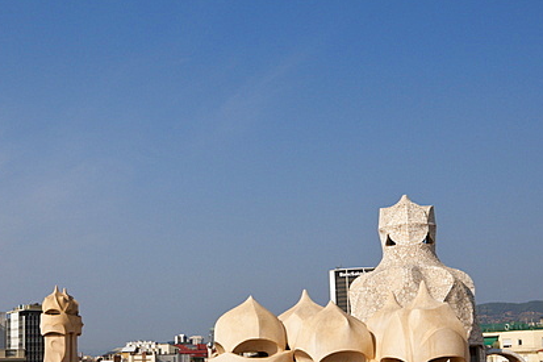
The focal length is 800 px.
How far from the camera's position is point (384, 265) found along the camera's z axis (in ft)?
56.5

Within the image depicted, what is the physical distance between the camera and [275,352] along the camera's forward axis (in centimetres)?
720

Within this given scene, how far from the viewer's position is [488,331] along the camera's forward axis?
66.3 metres

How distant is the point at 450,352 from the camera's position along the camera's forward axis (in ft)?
20.9

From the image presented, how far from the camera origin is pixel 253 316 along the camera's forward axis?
23.5 feet

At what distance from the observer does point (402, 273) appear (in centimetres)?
1643

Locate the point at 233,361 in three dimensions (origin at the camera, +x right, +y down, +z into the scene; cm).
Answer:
(-34, 163, 710)

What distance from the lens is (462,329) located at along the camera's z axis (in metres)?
6.34

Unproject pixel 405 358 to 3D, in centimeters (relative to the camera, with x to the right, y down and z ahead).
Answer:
(108, 145, 651)

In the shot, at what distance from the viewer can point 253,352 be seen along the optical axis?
24.0 ft

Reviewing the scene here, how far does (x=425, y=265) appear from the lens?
16.8 m

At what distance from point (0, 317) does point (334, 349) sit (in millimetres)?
74783

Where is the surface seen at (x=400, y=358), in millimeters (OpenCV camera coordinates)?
(1043, 1454, 6538)
